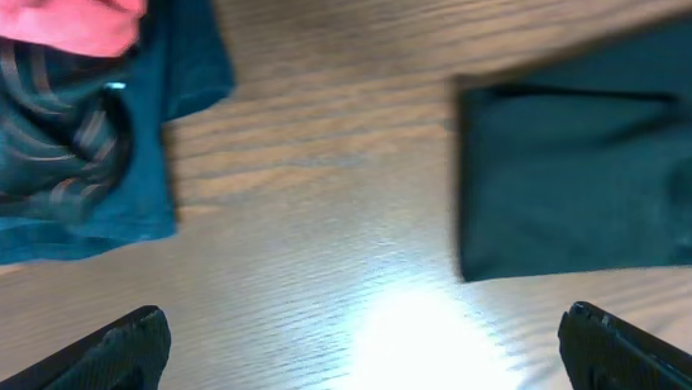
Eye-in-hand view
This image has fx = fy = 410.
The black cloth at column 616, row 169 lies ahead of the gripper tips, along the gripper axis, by 0.204 m.
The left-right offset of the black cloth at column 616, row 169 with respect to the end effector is 0.185 m right.
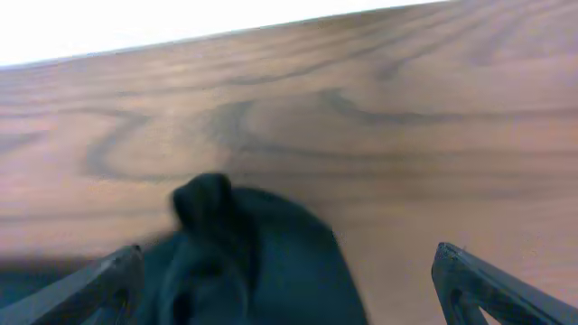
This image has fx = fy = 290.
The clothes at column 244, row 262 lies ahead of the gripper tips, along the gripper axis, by 0.061 m.
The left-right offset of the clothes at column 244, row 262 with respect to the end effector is 0.025 m left.
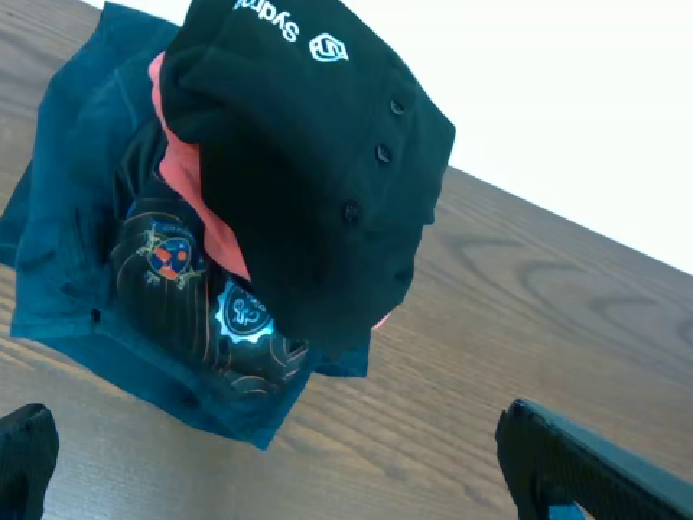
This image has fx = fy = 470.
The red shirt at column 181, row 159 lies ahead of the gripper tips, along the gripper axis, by 0.229 m.
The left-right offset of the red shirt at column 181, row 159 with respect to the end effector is 0.063 m left.
